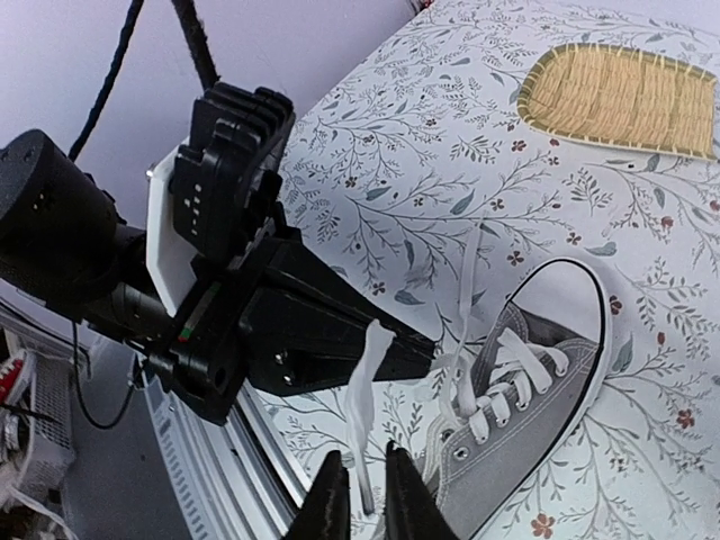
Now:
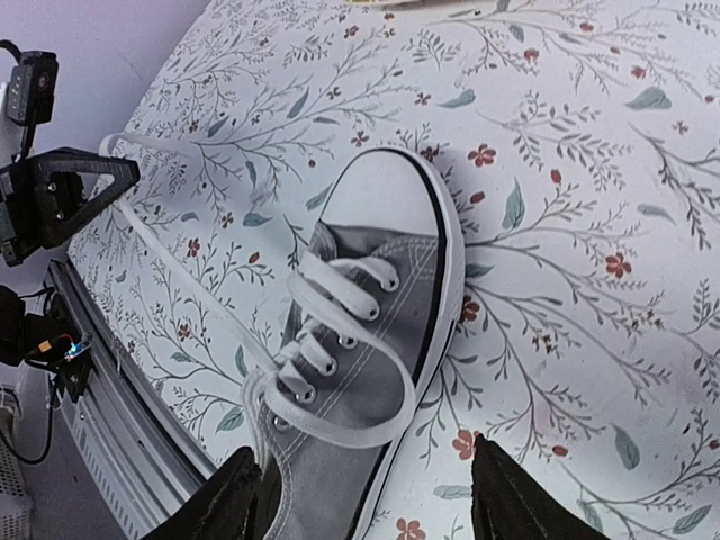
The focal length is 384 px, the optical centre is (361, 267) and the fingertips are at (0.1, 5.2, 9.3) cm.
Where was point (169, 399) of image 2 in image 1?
[281, 425]
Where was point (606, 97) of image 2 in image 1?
[715, 278]
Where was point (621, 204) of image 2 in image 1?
[701, 372]
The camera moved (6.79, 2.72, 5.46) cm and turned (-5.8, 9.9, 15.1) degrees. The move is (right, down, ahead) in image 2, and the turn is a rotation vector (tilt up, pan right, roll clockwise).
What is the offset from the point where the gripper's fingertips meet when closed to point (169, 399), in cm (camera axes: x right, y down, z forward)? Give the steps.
In image 1: (281, 425)
Lens distortion: too large to triangulate
Depth by eye ≈ 29.0 cm
Right of the camera ≈ -16.6 cm
Down from the camera ≈ 11.4 cm
From the fingertips = (right, down, depth) - fingertips = (-16.6, 11.4, 29.0) - (0.1, 5.2, 9.3) = (-16.7, 6.2, 19.7) cm
Between the fingers? no
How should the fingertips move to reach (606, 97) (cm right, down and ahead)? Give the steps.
In image 1: (715, 278)
Lens distortion: too large to triangulate
Depth by eye ≈ 19.2 cm
Right of the camera ≈ 15.5 cm
Down from the camera ≈ -10.8 cm
From the fingertips = (right, down, depth) - fingertips = (15.5, -10.8, 19.2) - (0.1, 5.2, 9.3) = (15.4, -16.0, 9.9) cm
Between the fingers? no
